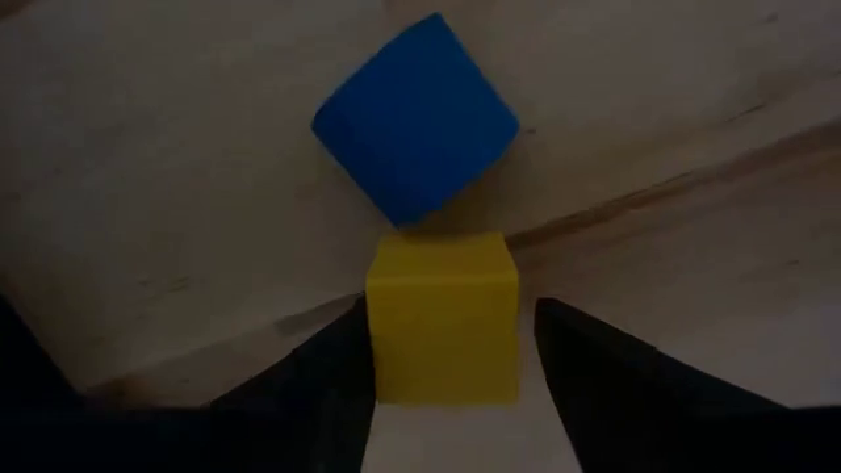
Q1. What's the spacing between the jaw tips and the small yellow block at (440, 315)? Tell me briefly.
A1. The distance separating the small yellow block at (440, 315) from the fingertips is 3.3 centimeters.

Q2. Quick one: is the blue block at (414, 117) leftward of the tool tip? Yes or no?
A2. yes

